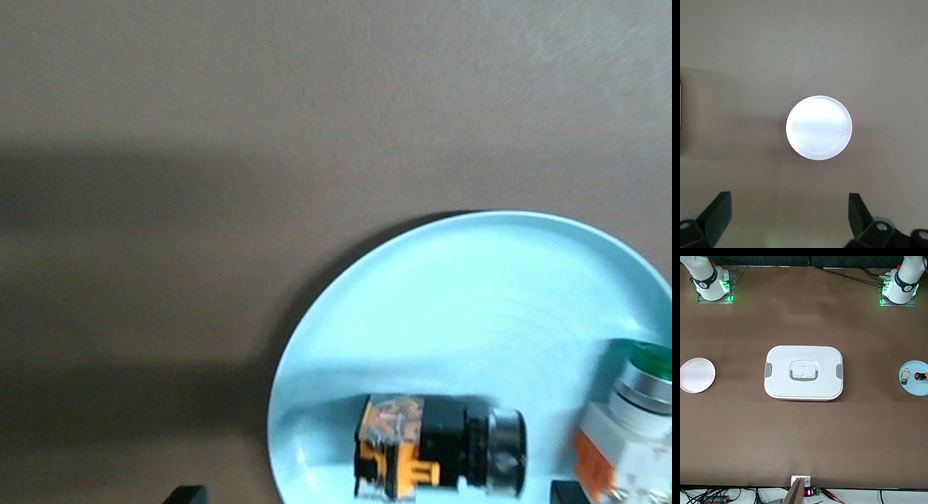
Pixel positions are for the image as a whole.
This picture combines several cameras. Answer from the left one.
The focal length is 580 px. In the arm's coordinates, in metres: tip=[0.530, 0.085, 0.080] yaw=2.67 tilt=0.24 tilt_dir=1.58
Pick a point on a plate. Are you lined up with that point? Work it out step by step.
Plate: pixel (504, 300)
Where the gripper would land: (372, 369)
Offset right in the image ≈ 0.056 m
Offset up in the image ≈ 0.026 m
Image right, in the arm's axes = (cos(yaw), sin(yaw)) = (cos(2.67), sin(2.67)) = (-0.891, 0.454)
Image up, in the arm's axes = (-sin(yaw), cos(yaw)) = (-0.454, -0.891)
Move = offset right * image right + offset up * image up = 0.056 * (-0.891, 0.454) + 0.026 * (-0.454, -0.891) = (-0.062, 0.002) m
Target = tip + move = (0.530, 0.085) + (-0.062, 0.002) = (0.468, 0.087) m
Distance to move = sqrt((-0.062)^2 + 0.002^2) = 0.062 m
Lined up (within 0.02 m)? 0.062 >= 0.02, so no
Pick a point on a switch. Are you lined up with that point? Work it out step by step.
Switch: pixel (639, 428)
Where the gripper would land: (372, 369)
Offset right in the image ≈ 0.109 m
Offset up in the image ≈ -0.024 m
Image right, in the arm's axes = (cos(yaw), sin(yaw)) = (cos(2.67), sin(2.67)) = (-0.891, 0.454)
Image up, in the arm's axes = (-sin(yaw), cos(yaw)) = (-0.454, -0.891)
Move = offset right * image right + offset up * image up = 0.109 * (-0.891, 0.454) + (-0.024) * (-0.454, -0.891) = (-0.086, 0.071) m
Target = tip + move = (0.530, 0.085) + (-0.086, 0.071) = (0.444, 0.156) m
Distance to move = sqrt((-0.086)^2 + 0.071^2) = 0.112 m
Lined up (within 0.02 m)? 0.112 >= 0.02, so no
